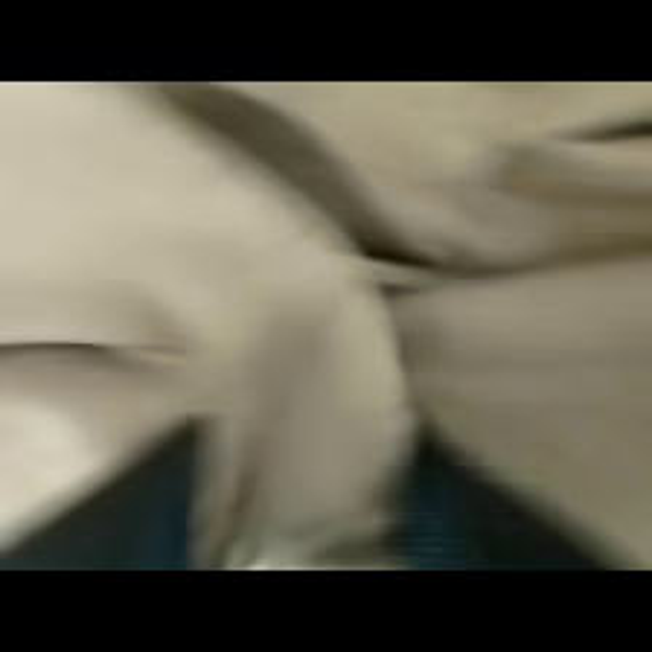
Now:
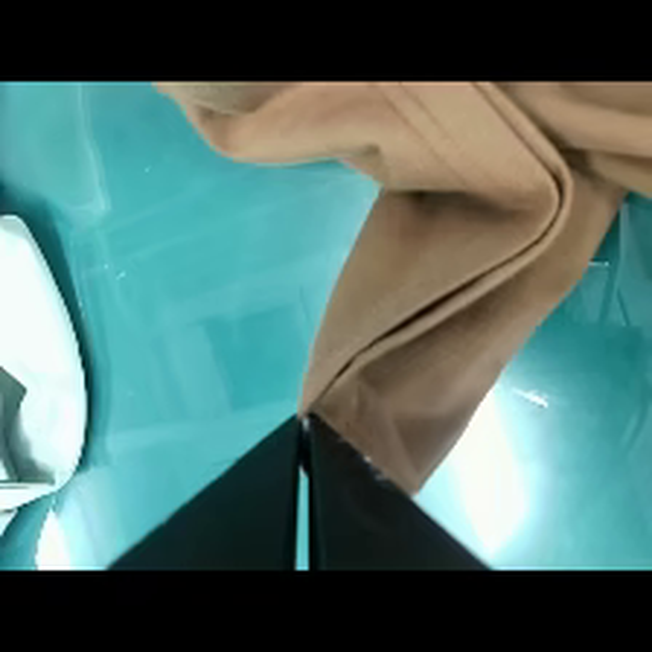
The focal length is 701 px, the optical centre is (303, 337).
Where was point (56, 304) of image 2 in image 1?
out of view
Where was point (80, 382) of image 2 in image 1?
out of view
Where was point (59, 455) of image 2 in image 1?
out of view
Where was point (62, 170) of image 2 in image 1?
out of view
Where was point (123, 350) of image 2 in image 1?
out of view
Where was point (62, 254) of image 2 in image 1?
out of view
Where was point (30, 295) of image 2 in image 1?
out of view
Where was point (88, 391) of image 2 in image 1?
out of view
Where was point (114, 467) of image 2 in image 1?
out of view
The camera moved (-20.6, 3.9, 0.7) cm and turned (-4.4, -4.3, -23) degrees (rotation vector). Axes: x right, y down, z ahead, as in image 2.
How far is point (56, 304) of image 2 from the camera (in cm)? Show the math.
Match in image 1: out of view, so can't triangulate
Depth by eye ≈ 35.2 cm
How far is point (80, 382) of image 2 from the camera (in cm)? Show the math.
Match in image 1: out of view, so can't triangulate
Depth by eye ≈ 35.7 cm
